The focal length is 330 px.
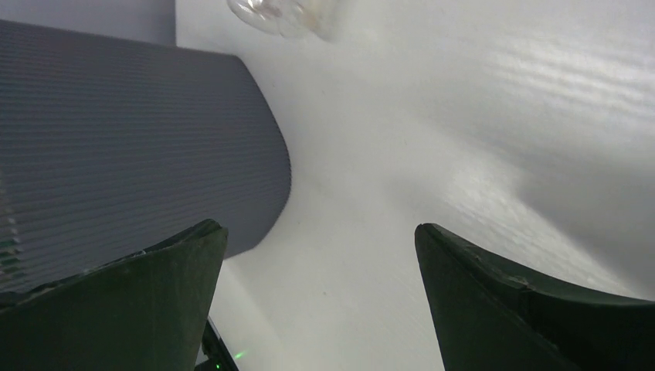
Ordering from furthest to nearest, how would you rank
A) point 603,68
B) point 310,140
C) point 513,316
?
1. point 310,140
2. point 603,68
3. point 513,316

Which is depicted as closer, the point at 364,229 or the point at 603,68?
the point at 603,68

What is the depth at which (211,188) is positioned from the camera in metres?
0.260

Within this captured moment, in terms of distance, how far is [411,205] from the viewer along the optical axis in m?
0.214

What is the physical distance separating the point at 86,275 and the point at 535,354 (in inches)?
4.09

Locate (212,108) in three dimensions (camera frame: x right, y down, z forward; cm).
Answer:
(-9.5, -6.4, 28.2)

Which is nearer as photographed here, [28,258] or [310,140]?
[28,258]

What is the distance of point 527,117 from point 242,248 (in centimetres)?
28.5

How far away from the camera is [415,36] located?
0.191 meters

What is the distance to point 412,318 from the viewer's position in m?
0.230

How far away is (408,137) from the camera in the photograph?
207mm

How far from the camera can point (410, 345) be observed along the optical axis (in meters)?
0.235

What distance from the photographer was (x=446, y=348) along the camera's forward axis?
0.112 meters

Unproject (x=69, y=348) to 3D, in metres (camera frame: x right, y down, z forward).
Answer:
(-0.047, 0.030, 0.061)

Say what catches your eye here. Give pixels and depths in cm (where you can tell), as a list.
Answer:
- clear bottle (282,15)
- bin wall (117,155): 22.1 cm

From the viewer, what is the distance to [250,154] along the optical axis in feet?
0.924

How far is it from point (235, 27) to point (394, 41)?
217 millimetres

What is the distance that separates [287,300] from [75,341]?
1.049ft
